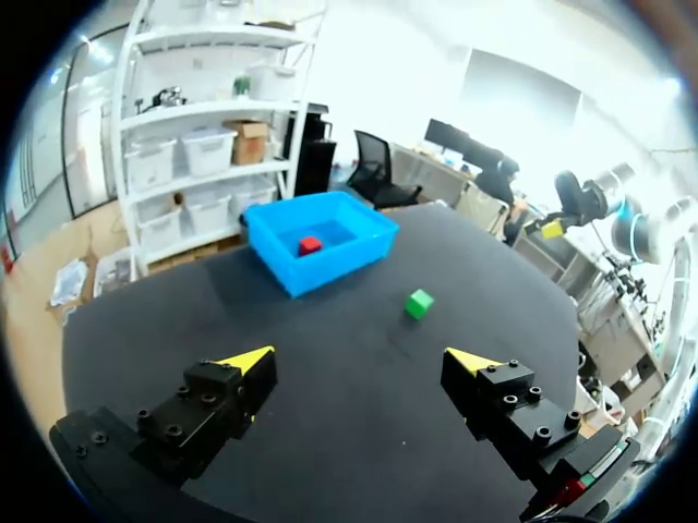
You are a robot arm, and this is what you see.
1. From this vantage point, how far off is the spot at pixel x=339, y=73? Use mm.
1619 millimeters
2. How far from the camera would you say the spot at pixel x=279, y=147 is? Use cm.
141.6 centimeters
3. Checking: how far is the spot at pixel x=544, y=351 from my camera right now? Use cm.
34.7 centimeters
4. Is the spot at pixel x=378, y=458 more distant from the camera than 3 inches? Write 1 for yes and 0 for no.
1
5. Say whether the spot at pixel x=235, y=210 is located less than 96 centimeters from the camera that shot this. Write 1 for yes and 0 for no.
0
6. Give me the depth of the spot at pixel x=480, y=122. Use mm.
2522 millimeters
